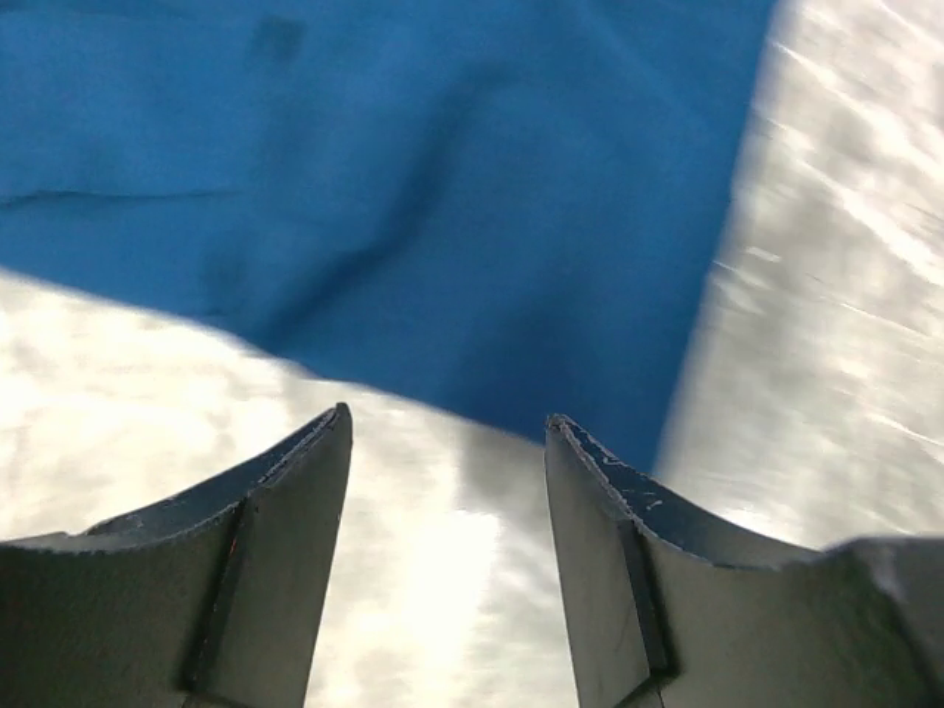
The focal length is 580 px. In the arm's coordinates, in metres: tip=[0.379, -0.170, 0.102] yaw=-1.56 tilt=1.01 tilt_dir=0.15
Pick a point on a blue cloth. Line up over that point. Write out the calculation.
Blue cloth: pixel (453, 205)
Going straight down, the gripper lands at: (501, 425)
Gap right in the picture ≈ -0.019 m
Gap up in the picture ≈ 0.090 m
Picture right, in the arm's axes = (cos(yaw), sin(yaw)) = (cos(-1.56), sin(-1.56)) = (0.011, -1.000)
Picture up, in the arm's axes = (-sin(yaw), cos(yaw)) = (1.000, 0.011)
Move = gap right * picture right + gap up * picture up = -0.019 * (0.011, -1.000) + 0.090 * (1.000, 0.011) = (0.090, 0.020) m
Target = tip + move = (0.379, -0.170) + (0.090, 0.020) = (0.469, -0.150) m
Distance to move = sqrt(0.090^2 + 0.020^2) = 0.092 m
Lined up before the move (within 0.02 m)? 0.092 >= 0.02, so no
